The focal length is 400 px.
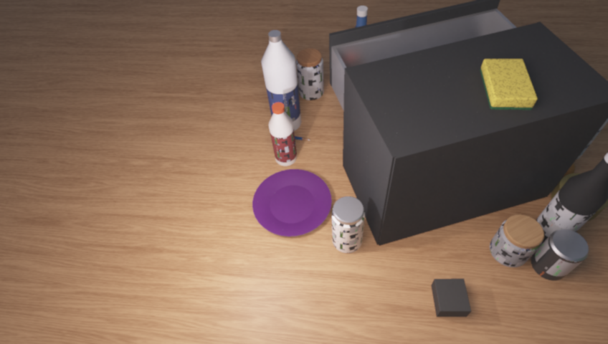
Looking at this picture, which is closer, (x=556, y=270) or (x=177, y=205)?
(x=556, y=270)

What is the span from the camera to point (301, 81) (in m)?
1.224

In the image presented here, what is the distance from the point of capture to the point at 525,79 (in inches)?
29.50

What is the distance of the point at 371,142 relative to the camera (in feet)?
2.602

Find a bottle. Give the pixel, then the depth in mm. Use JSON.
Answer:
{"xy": [282, 135], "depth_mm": 1028}

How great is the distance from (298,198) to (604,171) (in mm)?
653

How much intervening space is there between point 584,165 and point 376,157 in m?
0.662

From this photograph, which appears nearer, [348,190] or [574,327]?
[574,327]

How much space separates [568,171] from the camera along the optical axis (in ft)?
3.293

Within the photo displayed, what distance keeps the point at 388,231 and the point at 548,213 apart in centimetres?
34.7

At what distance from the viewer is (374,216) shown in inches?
36.16

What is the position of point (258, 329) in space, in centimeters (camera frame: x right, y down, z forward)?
(-9.8, 34.0, 86.7)

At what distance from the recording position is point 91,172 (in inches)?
45.72

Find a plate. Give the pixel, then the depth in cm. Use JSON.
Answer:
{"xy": [292, 202], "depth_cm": 105.0}

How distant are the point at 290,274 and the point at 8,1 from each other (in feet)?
6.005

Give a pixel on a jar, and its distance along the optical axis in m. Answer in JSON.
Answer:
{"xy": [310, 74], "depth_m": 1.188}

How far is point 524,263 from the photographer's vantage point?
2.963 feet

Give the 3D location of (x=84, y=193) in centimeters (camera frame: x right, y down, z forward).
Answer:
(-61.1, 6.1, 111.7)

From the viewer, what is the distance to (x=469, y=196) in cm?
89.1
